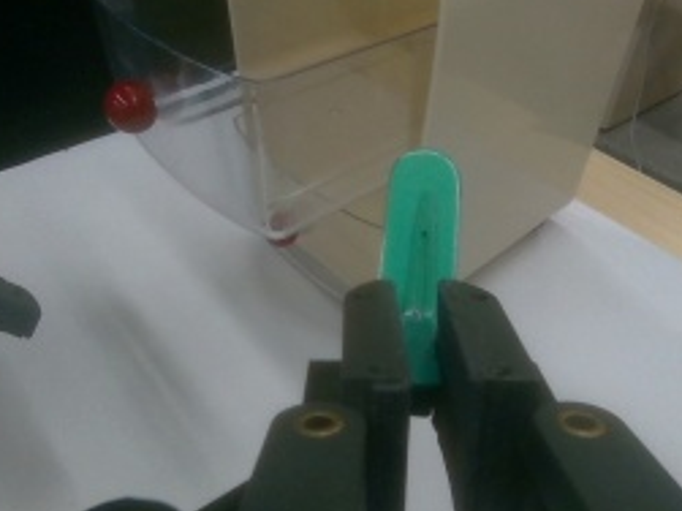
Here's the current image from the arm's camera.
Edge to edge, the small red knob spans 1.6 centimetres.
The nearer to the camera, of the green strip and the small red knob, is the green strip.
